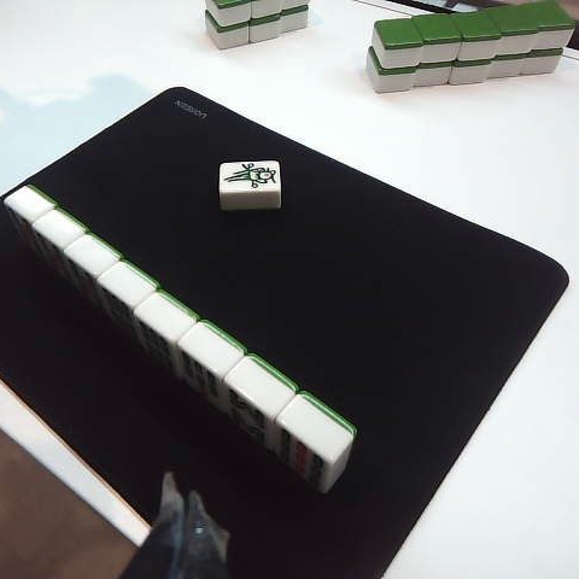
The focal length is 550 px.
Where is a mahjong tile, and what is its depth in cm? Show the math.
Pixel: (251, 183)
Edge pixels: (218, 185), (281, 185)
Span in the image = 281 - 218 = 63 px
Actual span ≈ 4.5 cm
Depth = focal length · actual span / span in the image = 550 · 4.5 / 63 = 39.3 cm
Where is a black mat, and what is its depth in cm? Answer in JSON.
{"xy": [421, 314], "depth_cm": 34.0}
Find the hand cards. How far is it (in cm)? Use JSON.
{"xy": [169, 332], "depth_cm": 28.8}
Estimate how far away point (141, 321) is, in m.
0.30
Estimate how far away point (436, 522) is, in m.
0.27
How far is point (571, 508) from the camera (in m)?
0.27
